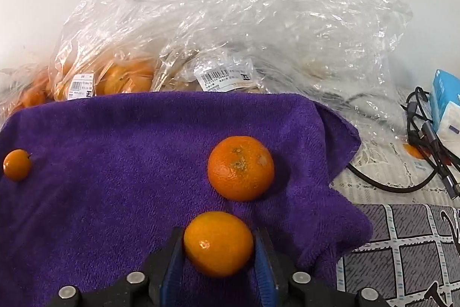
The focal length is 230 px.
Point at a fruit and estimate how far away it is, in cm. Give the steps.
Location: (218, 242)
Endpoints: (191, 221), (243, 265)
Span in pixels = sqrt((243 - 191)^2 + (265 - 221)^2) = 68 px
Real span ≈ 3.2 cm
Depth = focal length * real span / span in pixels = 230 * 3.2 / 68 = 10.8 cm
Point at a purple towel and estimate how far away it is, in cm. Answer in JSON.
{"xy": [118, 172], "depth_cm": 16.8}
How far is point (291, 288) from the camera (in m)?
0.07
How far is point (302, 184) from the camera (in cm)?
12.0
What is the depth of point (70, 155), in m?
0.18
